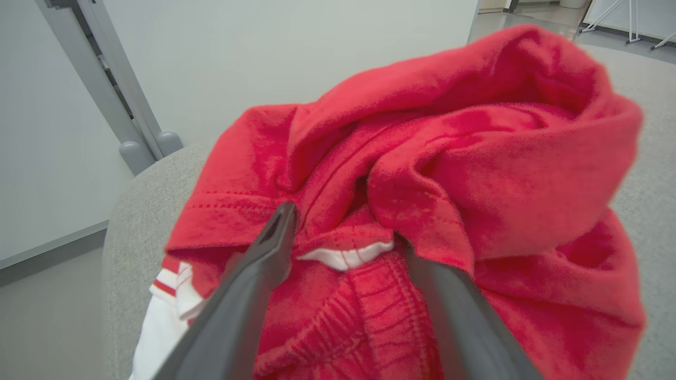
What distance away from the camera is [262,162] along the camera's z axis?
0.118 m

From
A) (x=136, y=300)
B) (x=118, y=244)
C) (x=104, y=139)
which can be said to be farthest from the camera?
(x=104, y=139)

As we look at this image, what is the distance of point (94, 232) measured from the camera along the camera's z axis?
561mm

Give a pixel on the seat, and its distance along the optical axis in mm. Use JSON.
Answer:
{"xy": [137, 210], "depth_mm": 227}

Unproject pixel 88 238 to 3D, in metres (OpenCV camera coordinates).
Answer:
(-0.607, 0.122, 0.613)

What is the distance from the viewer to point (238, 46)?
516 millimetres

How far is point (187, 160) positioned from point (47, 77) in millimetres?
369

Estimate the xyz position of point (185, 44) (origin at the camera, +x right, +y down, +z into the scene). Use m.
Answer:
(-0.279, -0.265, 0.467)

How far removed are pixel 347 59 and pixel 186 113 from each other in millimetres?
406

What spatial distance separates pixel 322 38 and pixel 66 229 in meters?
0.696

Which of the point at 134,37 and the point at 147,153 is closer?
the point at 134,37

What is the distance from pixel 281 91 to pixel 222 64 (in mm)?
143

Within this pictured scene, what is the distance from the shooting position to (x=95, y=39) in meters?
0.401

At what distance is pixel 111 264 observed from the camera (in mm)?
204

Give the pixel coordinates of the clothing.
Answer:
(476, 173)

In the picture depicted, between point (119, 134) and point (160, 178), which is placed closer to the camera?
point (160, 178)

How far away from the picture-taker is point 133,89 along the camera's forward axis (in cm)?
46.4

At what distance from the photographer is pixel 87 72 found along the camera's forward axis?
41.6 centimetres

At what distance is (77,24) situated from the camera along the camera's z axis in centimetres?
37.9
